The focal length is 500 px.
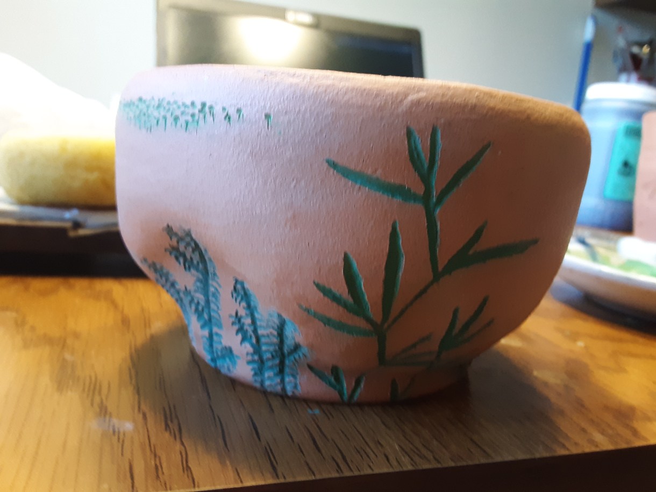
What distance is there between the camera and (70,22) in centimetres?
53

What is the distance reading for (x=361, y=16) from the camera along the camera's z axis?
25.1 inches

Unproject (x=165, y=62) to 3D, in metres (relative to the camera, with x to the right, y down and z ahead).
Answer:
(-0.14, -0.16, 0.44)

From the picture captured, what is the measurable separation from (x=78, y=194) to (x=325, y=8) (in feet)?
1.44

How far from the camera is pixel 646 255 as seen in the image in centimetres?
36

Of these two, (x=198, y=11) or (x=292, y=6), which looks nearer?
(x=198, y=11)

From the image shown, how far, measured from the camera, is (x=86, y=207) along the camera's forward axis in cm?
32

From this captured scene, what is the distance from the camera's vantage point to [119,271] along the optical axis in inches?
12.5

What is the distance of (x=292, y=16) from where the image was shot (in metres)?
0.51

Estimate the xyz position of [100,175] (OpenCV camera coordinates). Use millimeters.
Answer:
(-138, -43, 302)

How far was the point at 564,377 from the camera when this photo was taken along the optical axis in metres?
0.21

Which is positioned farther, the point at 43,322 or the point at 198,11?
the point at 198,11

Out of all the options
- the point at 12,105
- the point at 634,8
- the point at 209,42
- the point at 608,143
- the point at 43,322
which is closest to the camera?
the point at 43,322

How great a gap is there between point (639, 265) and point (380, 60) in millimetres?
316

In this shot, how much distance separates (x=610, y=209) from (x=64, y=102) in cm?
60

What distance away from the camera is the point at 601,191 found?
0.61 m

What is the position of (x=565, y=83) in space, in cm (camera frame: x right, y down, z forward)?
(37, -25, 77)

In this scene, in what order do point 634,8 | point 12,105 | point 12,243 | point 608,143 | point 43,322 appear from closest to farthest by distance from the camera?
point 43,322 → point 12,243 → point 12,105 → point 608,143 → point 634,8

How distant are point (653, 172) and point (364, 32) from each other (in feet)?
1.00

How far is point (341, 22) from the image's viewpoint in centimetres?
52

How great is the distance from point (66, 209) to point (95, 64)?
314 millimetres

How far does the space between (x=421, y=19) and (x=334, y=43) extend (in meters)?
0.22
